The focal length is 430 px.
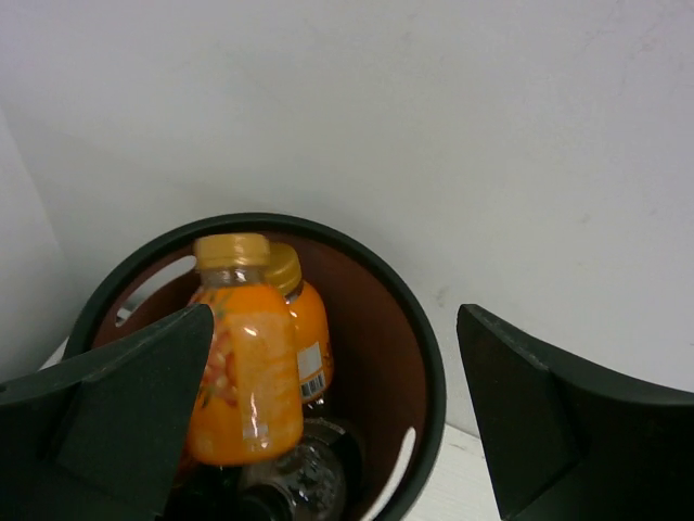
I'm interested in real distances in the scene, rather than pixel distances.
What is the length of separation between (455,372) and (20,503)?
379 millimetres

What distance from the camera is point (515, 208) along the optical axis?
10.39 inches

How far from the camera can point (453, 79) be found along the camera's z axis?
22.3 cm

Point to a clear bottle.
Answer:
(299, 478)

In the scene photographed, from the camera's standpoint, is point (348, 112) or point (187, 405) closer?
point (187, 405)

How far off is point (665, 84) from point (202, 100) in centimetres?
25.9

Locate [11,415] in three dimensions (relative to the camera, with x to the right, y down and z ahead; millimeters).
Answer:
(-51, 22, 63)

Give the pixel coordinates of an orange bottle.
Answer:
(240, 364)

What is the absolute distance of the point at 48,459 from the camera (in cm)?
7.1

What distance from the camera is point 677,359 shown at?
31.0 centimetres

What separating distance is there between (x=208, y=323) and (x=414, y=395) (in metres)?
0.15

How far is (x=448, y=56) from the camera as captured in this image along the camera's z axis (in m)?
0.22

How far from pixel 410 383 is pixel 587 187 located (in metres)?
0.15

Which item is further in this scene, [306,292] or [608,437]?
[306,292]

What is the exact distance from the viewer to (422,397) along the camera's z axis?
0.807 feet

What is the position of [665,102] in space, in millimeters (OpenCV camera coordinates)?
(152, -79, 201)

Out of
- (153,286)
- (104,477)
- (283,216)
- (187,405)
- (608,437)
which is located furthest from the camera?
(283,216)

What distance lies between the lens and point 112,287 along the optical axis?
0.20 meters

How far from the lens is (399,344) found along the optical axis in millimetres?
265
